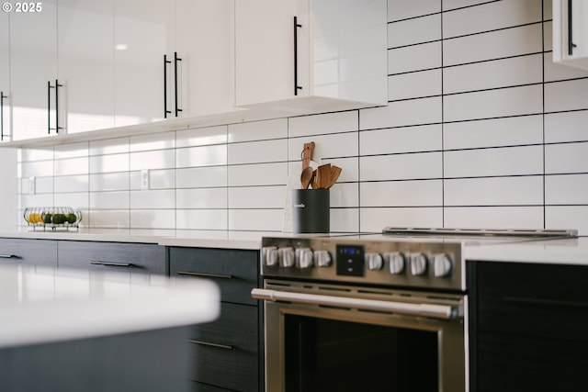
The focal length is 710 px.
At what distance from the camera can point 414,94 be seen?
2.79m

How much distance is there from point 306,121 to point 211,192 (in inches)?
26.5

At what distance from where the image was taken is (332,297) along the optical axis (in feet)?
7.34

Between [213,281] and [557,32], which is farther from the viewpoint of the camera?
[213,281]

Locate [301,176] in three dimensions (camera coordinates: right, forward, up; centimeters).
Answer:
(3, 279, 8)

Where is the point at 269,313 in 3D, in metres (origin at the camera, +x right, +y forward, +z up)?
(-0.08, 2.47, -0.41)

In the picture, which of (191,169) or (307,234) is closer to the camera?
(307,234)

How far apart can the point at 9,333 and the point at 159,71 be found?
2575mm

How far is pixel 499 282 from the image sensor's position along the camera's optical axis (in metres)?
1.93

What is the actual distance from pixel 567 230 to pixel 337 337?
827mm

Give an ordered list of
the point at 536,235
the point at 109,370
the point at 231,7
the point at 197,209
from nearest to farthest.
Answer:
1. the point at 109,370
2. the point at 536,235
3. the point at 231,7
4. the point at 197,209

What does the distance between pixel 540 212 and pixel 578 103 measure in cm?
39

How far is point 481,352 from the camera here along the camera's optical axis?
77.8 inches

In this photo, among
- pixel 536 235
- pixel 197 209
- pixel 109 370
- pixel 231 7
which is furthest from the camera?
pixel 197 209

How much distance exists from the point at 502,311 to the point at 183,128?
83.7 inches

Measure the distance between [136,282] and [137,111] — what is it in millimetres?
2416

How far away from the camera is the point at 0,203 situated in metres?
4.59

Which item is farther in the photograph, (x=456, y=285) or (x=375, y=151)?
(x=375, y=151)

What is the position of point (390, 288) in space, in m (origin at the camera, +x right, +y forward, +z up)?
(0.29, 2.14, -0.28)

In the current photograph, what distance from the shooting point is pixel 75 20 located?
12.0 ft

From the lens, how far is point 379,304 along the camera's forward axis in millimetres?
2125

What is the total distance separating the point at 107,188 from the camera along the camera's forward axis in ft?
13.3

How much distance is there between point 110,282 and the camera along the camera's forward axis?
3.51 feet
